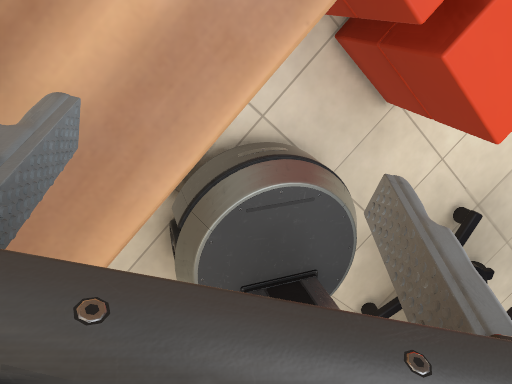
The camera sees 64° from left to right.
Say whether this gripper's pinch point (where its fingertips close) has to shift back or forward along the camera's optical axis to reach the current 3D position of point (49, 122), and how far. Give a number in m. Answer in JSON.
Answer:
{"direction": "back", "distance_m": 0.034}

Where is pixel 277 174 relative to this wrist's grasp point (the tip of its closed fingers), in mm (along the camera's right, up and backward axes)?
(62, 33, -886)

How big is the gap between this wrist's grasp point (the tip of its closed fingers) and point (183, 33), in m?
0.084

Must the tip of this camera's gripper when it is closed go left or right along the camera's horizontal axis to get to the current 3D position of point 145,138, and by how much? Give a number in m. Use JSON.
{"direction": "left", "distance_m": 0.050}

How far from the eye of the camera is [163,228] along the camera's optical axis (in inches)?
49.37

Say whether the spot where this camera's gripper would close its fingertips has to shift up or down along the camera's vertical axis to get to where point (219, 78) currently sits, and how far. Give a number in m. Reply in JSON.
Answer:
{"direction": "up", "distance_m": 0.047}

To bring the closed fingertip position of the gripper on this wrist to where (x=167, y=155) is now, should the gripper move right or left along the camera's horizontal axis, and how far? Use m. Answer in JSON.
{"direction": "left", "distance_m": 0.040}

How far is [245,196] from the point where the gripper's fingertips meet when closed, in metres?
0.855

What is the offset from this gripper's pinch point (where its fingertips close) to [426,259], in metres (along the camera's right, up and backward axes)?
(0.057, -0.031, 0.033)

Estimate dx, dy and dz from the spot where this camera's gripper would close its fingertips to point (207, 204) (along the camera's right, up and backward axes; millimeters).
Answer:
(-114, -43, -876)

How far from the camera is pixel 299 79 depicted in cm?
119.6

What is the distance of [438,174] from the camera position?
153.6 cm

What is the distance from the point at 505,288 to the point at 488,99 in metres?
1.485

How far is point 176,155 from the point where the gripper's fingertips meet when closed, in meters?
0.079

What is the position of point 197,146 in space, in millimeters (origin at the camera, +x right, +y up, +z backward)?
(-32, 25, -224)

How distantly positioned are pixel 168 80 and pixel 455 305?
0.161m

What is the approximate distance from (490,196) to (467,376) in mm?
1863

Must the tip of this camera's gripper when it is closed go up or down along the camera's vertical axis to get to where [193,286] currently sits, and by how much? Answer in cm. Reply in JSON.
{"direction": "down", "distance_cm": 2.7}

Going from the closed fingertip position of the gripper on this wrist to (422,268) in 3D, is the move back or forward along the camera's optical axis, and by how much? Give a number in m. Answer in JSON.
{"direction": "back", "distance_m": 0.033}

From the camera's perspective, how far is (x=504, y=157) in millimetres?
1614
